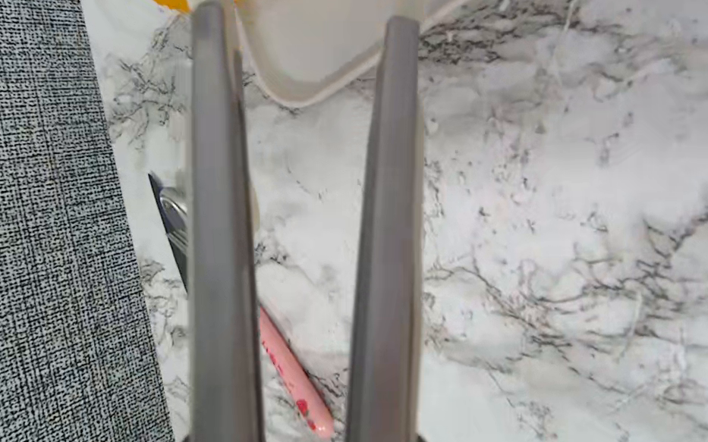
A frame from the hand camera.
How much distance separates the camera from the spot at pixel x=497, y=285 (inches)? It's about 9 inches away.
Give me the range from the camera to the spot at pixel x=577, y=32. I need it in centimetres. That's 18 centimetres.
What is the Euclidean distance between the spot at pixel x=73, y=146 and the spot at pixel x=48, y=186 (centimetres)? Close to 4 centimetres.
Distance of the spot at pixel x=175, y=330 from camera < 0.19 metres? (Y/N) N
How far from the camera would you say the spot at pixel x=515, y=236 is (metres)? The spot at pixel x=515, y=236 sits about 0.21 metres away.
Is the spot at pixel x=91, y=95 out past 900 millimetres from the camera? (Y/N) N
